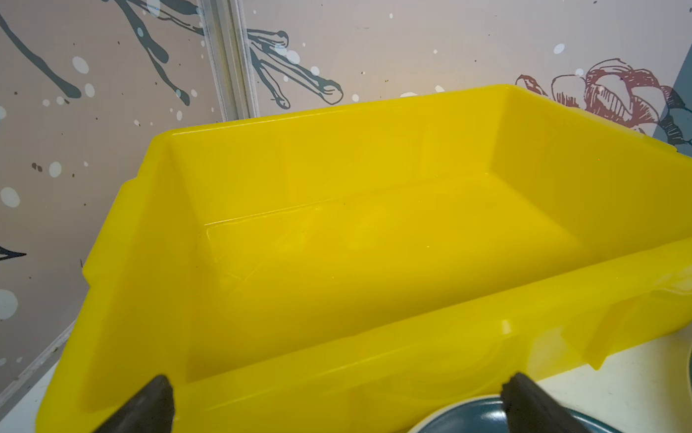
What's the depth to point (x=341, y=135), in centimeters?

32.6 centimeters

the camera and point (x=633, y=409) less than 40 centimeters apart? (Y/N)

Y

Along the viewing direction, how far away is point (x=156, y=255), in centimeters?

20.5 centimeters

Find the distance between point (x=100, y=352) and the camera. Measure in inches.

5.1 inches

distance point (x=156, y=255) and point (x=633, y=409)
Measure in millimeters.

292 millimeters

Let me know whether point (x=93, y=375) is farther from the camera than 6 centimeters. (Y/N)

Y

